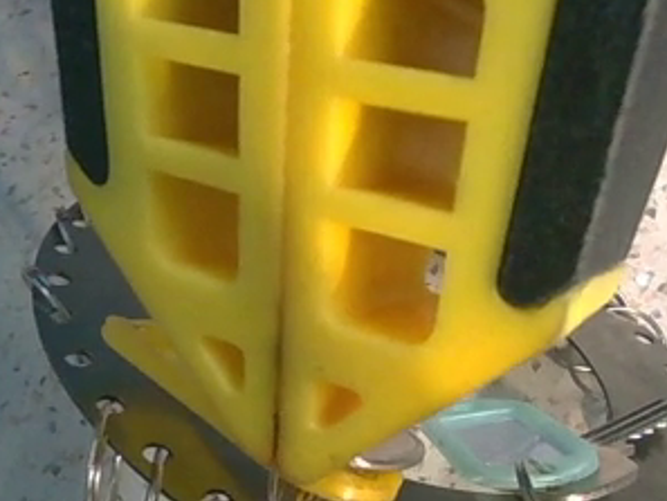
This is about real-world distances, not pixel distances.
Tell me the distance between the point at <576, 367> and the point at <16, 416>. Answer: 0.136 metres
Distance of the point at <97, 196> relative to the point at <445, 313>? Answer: 0.036 metres
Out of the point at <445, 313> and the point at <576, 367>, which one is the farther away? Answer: The point at <576, 367>
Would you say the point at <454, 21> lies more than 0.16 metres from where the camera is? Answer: Nope
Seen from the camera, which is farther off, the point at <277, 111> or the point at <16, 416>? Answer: The point at <16, 416>
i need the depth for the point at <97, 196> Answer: 0.085 metres
